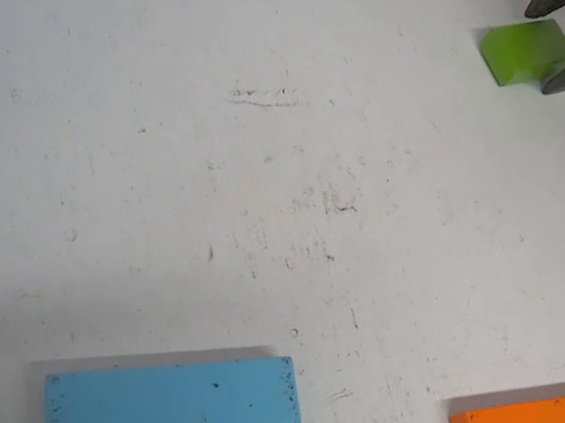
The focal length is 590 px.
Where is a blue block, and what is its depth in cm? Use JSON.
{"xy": [118, 414], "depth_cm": 20.2}
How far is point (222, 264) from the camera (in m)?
0.249
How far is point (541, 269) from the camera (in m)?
0.327
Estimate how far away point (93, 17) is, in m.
0.263
